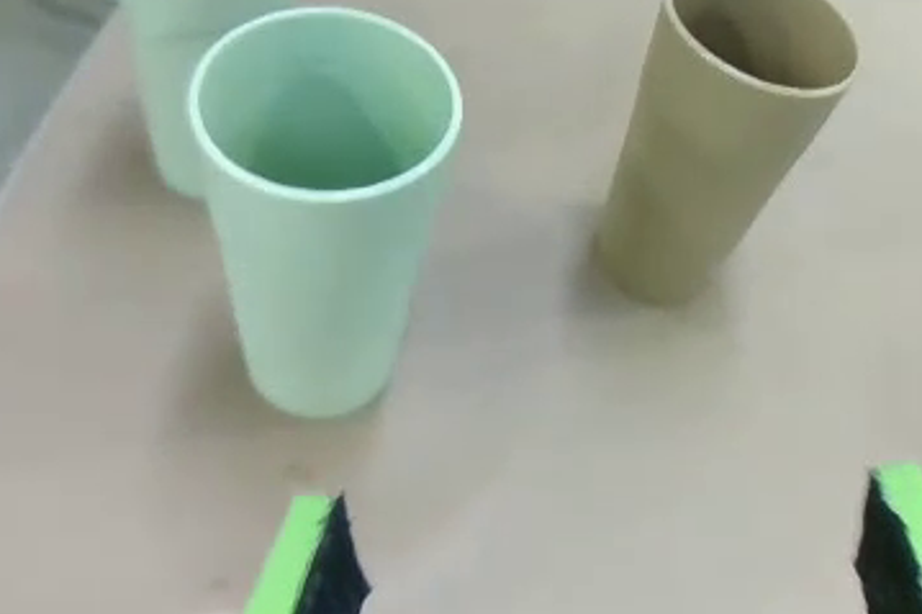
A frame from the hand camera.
To slide the brown cup @ (x=735, y=104) toward the mint green cup @ (x=324, y=111), which way should I push it, left or right, from the camera's view?
=> left
Hit the brown cup @ (x=735, y=104) from its left side, as seen in the image: would it move toward the picture's middle?
=> no
